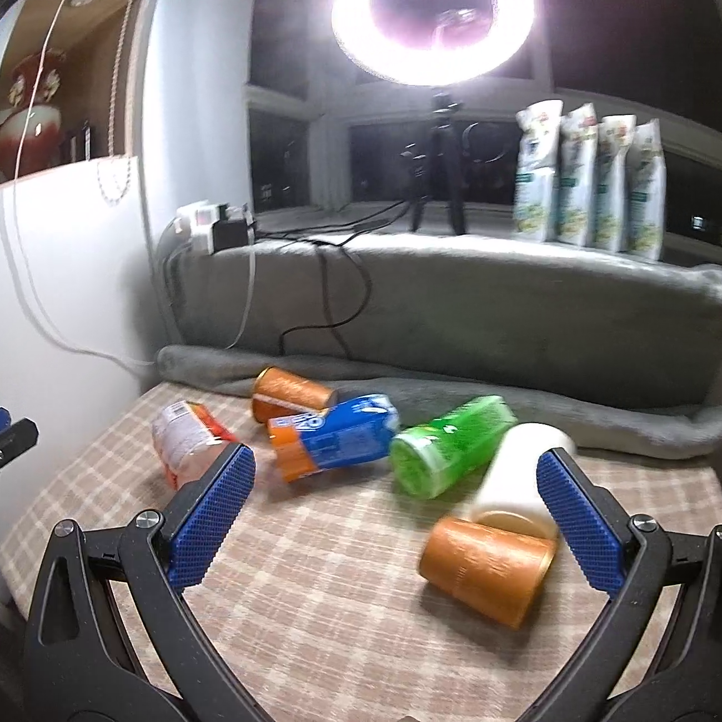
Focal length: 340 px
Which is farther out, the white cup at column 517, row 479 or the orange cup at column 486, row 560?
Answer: The white cup
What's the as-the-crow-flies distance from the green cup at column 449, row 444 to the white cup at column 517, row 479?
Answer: Approx. 70 mm
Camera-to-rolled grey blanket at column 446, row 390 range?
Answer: Approx. 369 mm
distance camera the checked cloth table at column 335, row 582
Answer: Approx. 220 mm
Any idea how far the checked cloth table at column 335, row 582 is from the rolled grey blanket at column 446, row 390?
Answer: Approx. 228 mm
